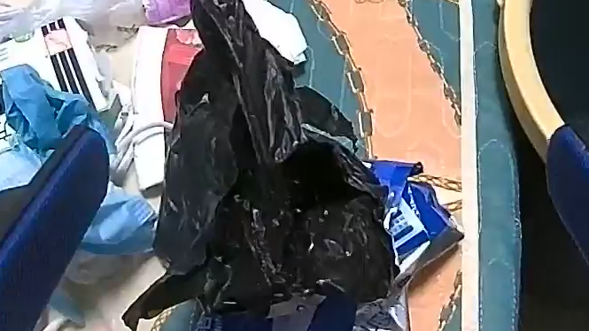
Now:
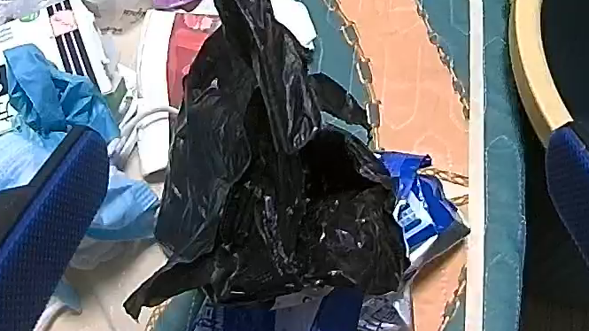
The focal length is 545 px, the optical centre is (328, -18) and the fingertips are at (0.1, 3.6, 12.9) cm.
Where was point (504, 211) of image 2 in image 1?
[498, 215]
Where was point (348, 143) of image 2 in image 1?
[337, 154]
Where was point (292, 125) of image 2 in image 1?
[273, 139]
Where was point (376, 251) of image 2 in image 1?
[365, 259]
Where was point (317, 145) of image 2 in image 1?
[302, 157]
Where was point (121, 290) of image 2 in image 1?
[121, 303]
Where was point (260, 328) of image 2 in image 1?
out of view
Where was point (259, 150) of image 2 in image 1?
[245, 164]
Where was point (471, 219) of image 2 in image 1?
[465, 224]
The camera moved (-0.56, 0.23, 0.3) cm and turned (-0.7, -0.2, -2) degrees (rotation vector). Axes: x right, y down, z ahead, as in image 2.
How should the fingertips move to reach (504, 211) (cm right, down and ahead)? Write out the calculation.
Match in image 1: (498, 215)
Lens distortion: too large to triangulate
Depth by eye ≈ 23.4 cm
Right of the camera ≈ 8.4 cm
Down from the camera ≈ 11.0 cm
Offset = (right, down, depth) - fingertips = (8.4, 11.0, 23.4) - (0.1, 3.6, 12.9) = (8.3, 7.4, 10.5) cm
Between the fingers? no
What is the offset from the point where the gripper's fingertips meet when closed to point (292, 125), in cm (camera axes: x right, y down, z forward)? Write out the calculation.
Match in image 1: (273, 139)
Lens distortion: too large to triangulate
Depth by eye ≈ 13.2 cm
Right of the camera = (x - centre x) × depth / focal length = (292 - 328) × 13.2 / 545 = -0.9 cm
Down from the camera = (y - centre y) × depth / focal length = (125 - (-18)) × 13.2 / 545 = 3.5 cm
Offset = (right, down, depth) - fingertips = (-0.9, 3.5, 13.2) - (0.1, 3.6, 12.9) = (-1.0, -0.1, 0.3) cm
Between the fingers? yes
